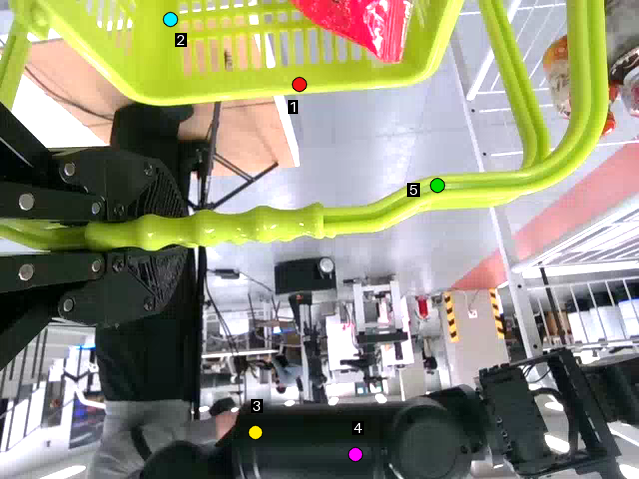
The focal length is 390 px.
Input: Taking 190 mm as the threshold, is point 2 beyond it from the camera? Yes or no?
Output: yes
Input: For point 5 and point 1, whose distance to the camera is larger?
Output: point 1
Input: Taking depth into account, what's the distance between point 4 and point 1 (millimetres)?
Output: 343 mm
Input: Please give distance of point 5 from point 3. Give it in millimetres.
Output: 310 mm
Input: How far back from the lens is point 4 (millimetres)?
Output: 353 mm
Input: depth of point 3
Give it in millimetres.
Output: 372 mm
